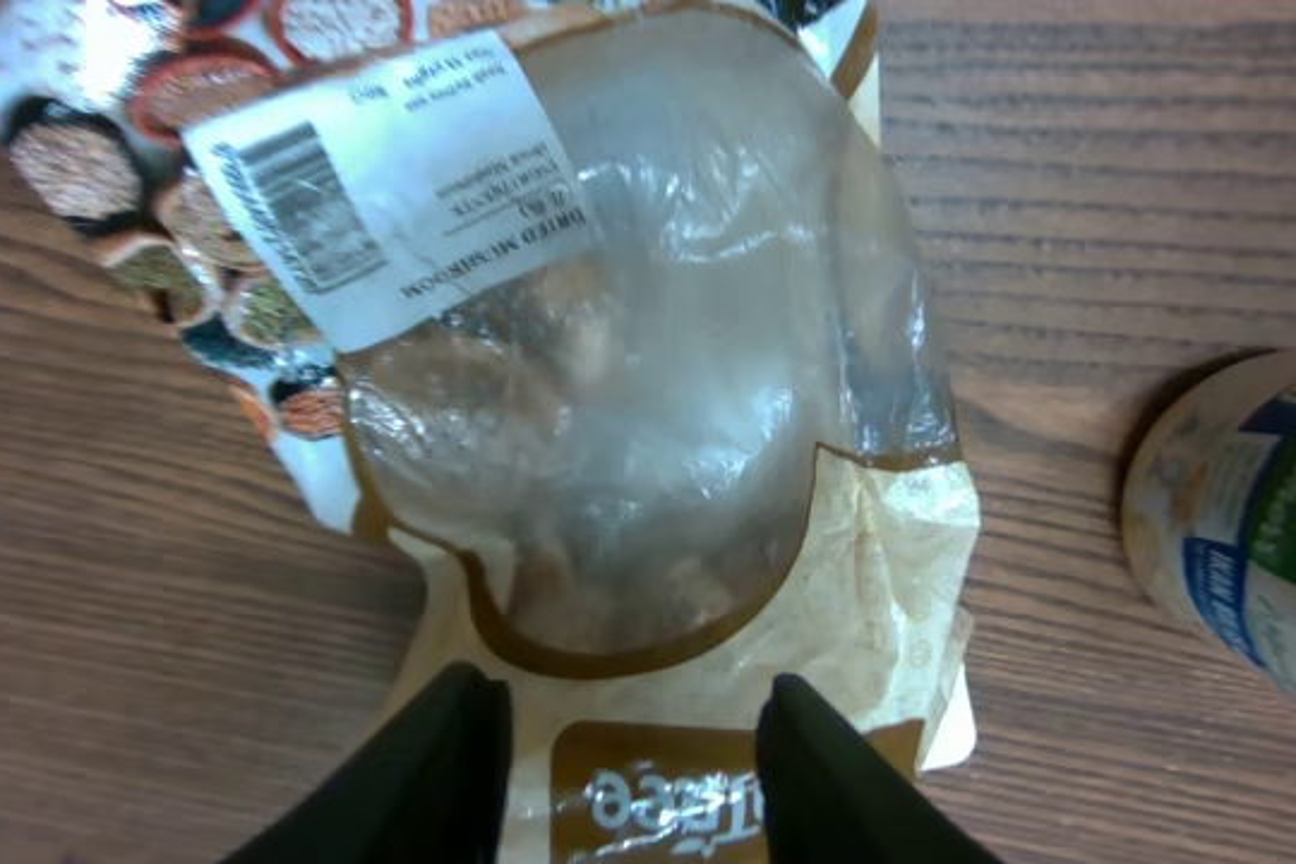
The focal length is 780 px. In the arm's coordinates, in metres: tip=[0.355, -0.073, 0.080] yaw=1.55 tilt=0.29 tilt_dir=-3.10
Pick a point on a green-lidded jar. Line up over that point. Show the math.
Green-lidded jar: pixel (1256, 519)
Spot straight below the gripper: (628, 565)
Gap right in the picture: about 0.110 m
Gap up in the picture: about 0.013 m
Picture right, in the arm's axes = (cos(yaw), sin(yaw)) = (cos(1.55), sin(1.55)) = (0.021, 1.000)
Picture up, in the arm's axes = (-sin(yaw), cos(yaw)) = (-1.000, 0.021)
Move = gap right * picture right + gap up * picture up = 0.110 * (0.021, 1.000) + 0.013 * (-1.000, 0.021) = (-0.011, 0.110) m
New position = tip + move = (0.355, -0.073) + (-0.011, 0.110) = (0.344, 0.037) m
Distance to move = sqrt((-0.011)^2 + 0.110^2) = 0.111 m
Lined up before moving (within 0.02 m)? 0.111 >= 0.02, so no
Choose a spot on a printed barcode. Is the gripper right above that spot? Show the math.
Printed barcode: pixel (339, 255)
Spot straight below the gripper: (628, 565)
Gap right in the picture: about -0.046 m
Gap up in the picture: about 0.057 m
Picture right, in the arm's axes = (cos(yaw), sin(yaw)) = (cos(1.55), sin(1.55)) = (0.021, 1.000)
Picture up, in the arm's axes = (-sin(yaw), cos(yaw)) = (-1.000, 0.021)
Move = gap right * picture right + gap up * picture up = -0.046 * (0.021, 1.000) + 0.057 * (-1.000, 0.021) = (-0.058, -0.045) m
New position = tip + move = (0.355, -0.073) + (-0.058, -0.045) = (0.297, -0.118) m
Distance to move = sqrt((-0.058)^2 + (-0.045)^2) = 0.073 m
Lined up (within 0.02 m)? 0.073 >= 0.02, so no
